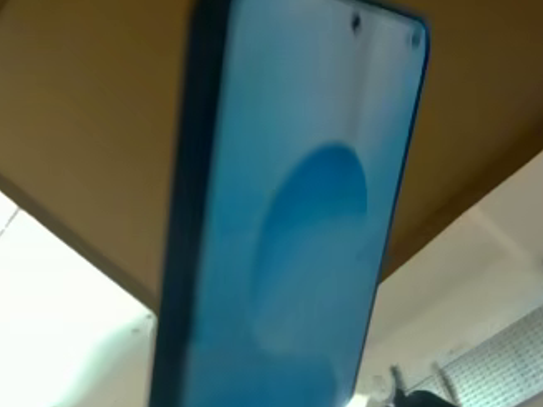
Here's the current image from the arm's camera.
Question: How far does the point at (434, 296) lie from the point of view of this shot? Reply in plain English.
Answer: The point at (434, 296) has a depth from the camera of 317.3 cm.

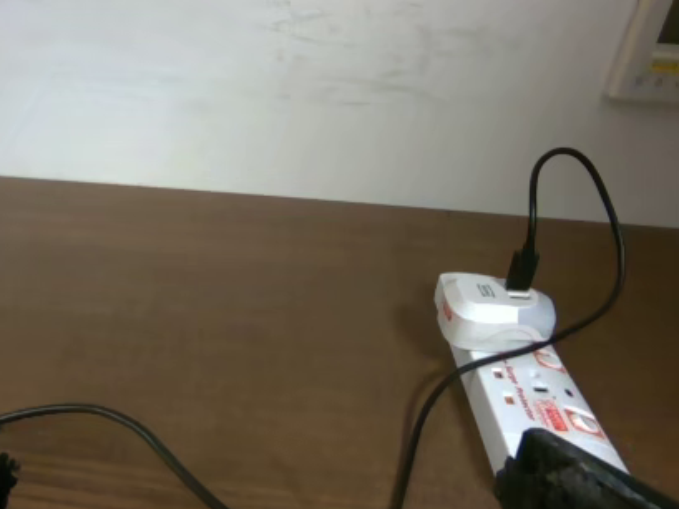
Question: How far does the point at (523, 413) lie from the point of view of this shot? Reply in plain English.
Answer: The point at (523, 413) has a depth from the camera of 32.5 cm.

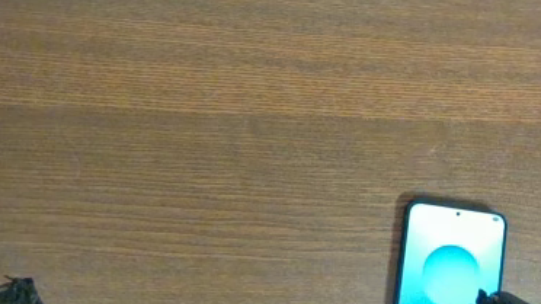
Question: How far does the point at (313, 93) lie from the point of view of this shot? Reply in plain English.
Answer: The point at (313, 93) has a depth from the camera of 35.7 cm.

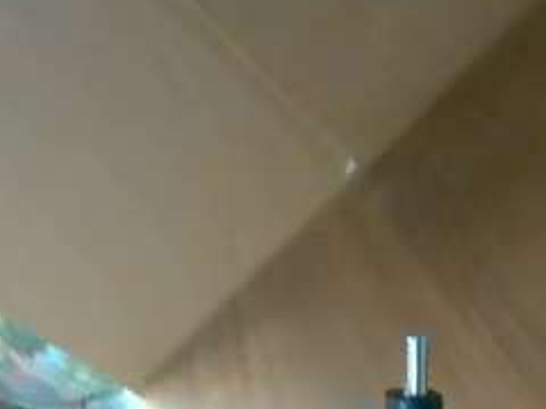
Question: How far does the point at (133, 187) lie from the point of view of this shot? Reply in plain English.
Answer: The point at (133, 187) has a depth from the camera of 88.5 cm.

